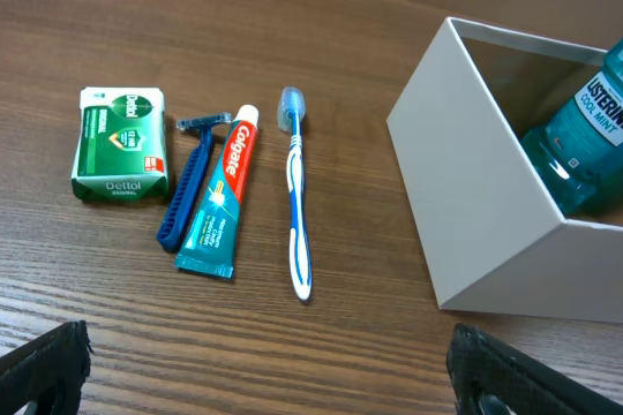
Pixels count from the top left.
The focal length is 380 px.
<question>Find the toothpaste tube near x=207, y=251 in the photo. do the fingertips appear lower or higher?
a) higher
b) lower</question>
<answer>b</answer>
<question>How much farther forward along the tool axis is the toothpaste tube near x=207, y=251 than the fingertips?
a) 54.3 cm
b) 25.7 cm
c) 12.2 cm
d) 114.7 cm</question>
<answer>c</answer>
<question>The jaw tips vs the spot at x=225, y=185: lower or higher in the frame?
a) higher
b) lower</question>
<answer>b</answer>
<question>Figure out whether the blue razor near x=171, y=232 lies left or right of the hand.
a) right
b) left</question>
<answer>b</answer>
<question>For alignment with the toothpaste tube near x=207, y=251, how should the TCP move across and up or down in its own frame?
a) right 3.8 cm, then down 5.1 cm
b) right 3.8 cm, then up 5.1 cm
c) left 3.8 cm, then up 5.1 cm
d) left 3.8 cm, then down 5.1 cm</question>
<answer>d</answer>
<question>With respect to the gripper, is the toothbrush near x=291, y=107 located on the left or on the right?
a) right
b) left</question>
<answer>a</answer>
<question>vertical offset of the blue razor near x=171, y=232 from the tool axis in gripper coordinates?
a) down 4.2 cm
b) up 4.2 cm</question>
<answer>a</answer>
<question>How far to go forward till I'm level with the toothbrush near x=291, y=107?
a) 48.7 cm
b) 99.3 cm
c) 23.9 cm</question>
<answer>c</answer>
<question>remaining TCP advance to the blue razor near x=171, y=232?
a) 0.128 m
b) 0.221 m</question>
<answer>a</answer>
